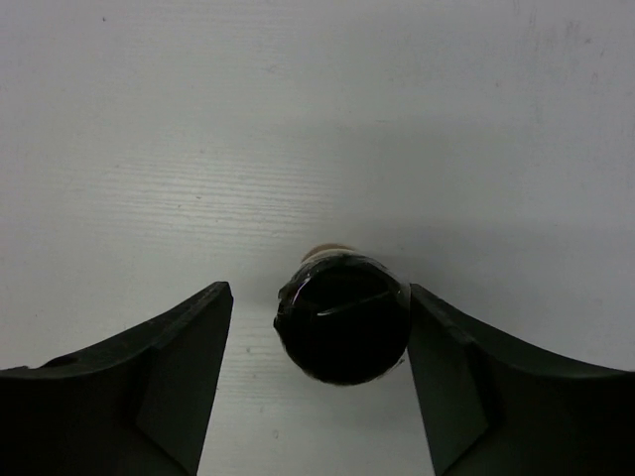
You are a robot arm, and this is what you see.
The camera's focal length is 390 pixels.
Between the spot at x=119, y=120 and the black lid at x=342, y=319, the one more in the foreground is the black lid at x=342, y=319.
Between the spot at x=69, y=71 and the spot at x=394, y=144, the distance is 18.7 cm.
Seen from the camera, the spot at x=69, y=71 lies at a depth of 21.8 cm.
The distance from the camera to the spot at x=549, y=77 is 21.8 cm.
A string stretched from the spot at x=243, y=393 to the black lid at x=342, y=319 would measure 13.2 cm.
